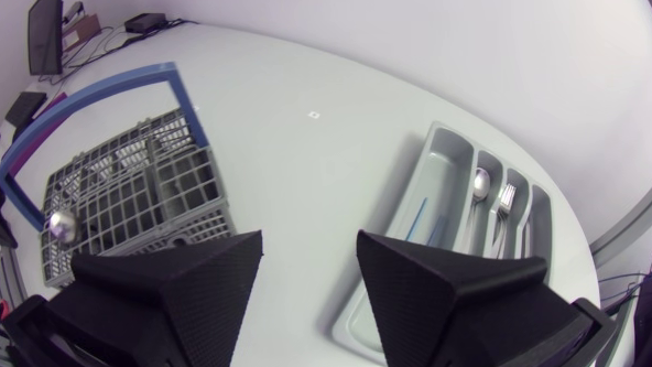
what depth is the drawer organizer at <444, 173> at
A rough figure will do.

Close to 39 cm.

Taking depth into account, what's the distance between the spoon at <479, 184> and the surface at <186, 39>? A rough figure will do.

Somewhere around 90 cm.

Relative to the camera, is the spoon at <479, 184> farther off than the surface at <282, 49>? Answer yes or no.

No.

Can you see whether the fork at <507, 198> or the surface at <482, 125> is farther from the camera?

My answer is the surface at <482, 125>.

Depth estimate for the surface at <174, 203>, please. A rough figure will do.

The depth is 18 cm.

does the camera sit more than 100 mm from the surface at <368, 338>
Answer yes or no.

Yes.

